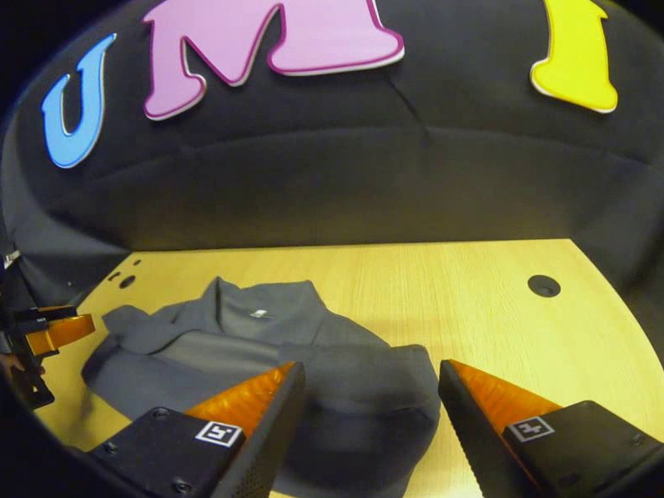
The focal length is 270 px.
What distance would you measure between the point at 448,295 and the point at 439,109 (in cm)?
27.7

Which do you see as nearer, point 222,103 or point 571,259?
point 222,103

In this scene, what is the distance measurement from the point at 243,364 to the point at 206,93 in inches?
15.18

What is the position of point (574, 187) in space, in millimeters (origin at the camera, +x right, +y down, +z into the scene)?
(395, -122, 296)

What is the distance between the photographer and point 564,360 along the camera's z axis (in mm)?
193

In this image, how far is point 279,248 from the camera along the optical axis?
506 mm

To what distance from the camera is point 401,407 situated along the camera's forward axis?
0.631ft

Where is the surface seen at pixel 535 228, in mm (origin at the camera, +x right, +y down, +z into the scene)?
(363, -45, 379)

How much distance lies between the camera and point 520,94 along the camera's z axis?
0.22m

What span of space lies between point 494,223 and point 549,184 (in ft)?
0.41

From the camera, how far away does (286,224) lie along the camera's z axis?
1.478 feet

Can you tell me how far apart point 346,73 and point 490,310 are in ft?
1.23

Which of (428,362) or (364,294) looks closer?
(428,362)

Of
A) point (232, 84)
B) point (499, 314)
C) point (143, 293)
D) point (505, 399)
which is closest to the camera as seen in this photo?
point (505, 399)

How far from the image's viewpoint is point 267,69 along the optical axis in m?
0.24

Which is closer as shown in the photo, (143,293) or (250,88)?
(250,88)

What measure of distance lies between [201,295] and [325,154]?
333 millimetres

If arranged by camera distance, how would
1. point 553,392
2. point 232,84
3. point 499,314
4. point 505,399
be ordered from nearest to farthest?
1. point 505,399
2. point 553,392
3. point 232,84
4. point 499,314

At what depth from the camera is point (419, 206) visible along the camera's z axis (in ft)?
1.27

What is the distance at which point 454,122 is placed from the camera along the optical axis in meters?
0.27

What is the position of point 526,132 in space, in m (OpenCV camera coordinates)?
(0.252, -0.182, 0.255)

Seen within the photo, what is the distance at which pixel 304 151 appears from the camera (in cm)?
33.2

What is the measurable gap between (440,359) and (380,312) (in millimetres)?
107
